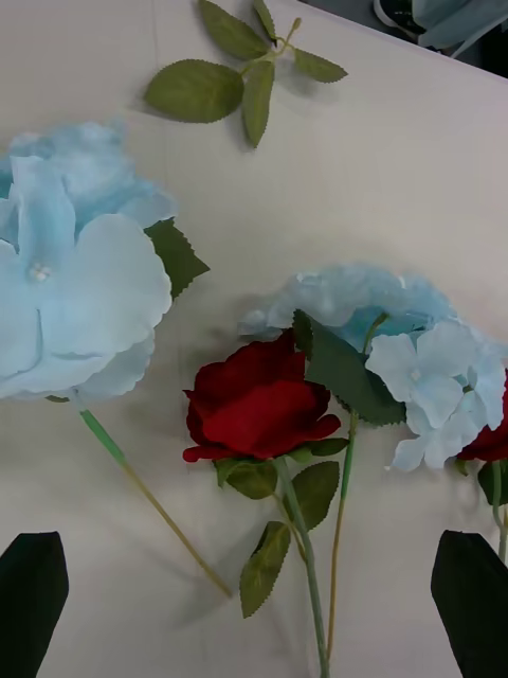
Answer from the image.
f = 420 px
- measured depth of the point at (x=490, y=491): 37.5 centimetres.
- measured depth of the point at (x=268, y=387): 20.8 centimetres.
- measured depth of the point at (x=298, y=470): 29.6 centimetres.
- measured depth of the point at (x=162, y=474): 25.2 centimetres.
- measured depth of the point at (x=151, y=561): 24.6 centimetres.
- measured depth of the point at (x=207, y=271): 27.6 centimetres.
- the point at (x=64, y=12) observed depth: 24.8 centimetres.
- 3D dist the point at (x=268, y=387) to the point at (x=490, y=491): 29.1 centimetres.
